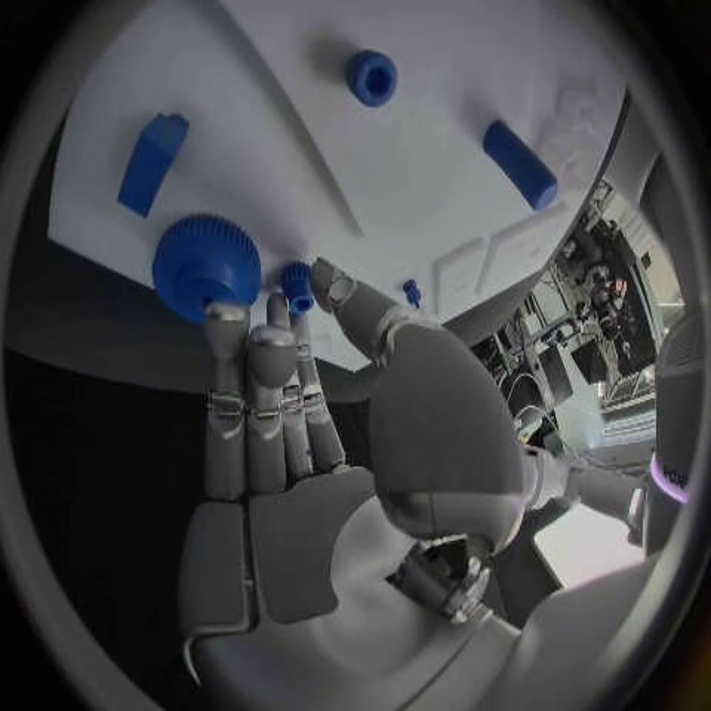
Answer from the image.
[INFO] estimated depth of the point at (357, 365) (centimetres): 34
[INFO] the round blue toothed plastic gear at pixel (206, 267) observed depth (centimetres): 7
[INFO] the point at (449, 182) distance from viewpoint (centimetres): 9
